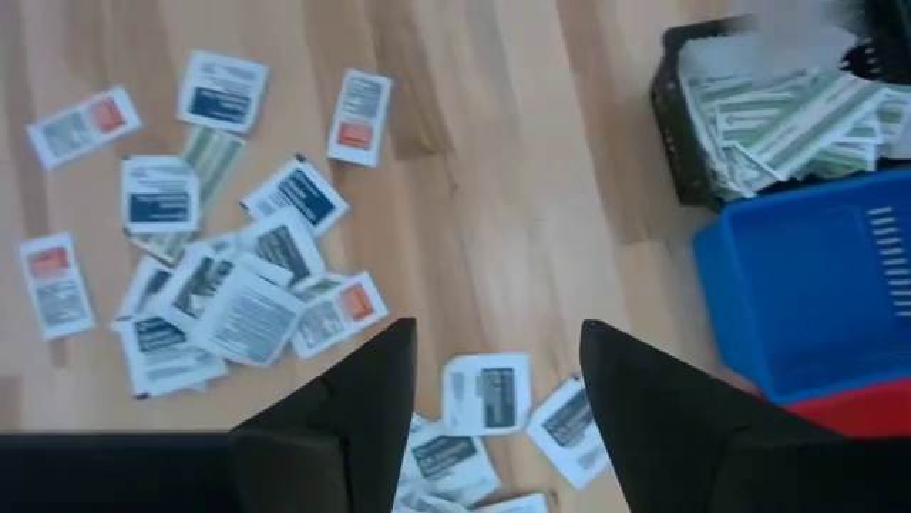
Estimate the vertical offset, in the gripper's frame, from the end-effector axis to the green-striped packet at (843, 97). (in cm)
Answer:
The gripper should go 4.9 cm up.
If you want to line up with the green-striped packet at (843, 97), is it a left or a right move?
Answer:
It's right for the green-striped packet at (843, 97).
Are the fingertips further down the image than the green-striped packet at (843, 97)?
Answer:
Yes.
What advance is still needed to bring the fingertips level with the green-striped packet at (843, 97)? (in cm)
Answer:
19.7 cm from the fingertips.
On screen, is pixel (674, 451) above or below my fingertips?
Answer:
Pixel (674, 451) appears below the fingertips in the photo.
